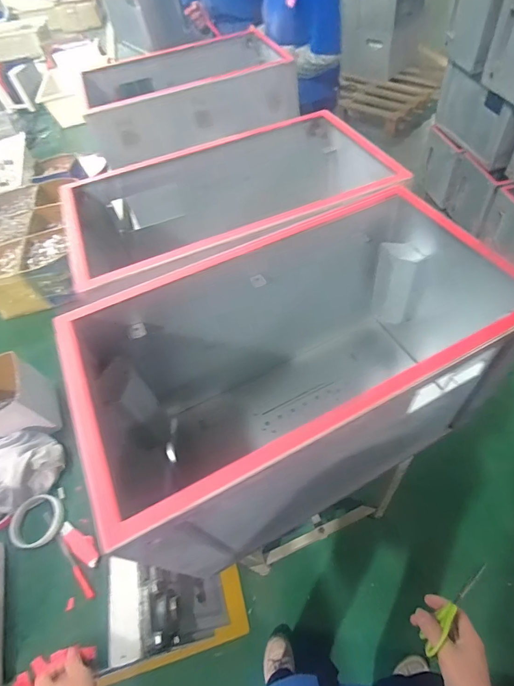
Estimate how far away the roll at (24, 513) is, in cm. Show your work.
Opposite edges: (37, 495), (37, 549)
Physical size ≈ 9.3 cm
Size in the image = 549 - 495 = 54 px
Focal length ≈ 350 px
Depth = focal length * physical size / size in the image = 350 * 9.3 / 54 = 60.3 cm
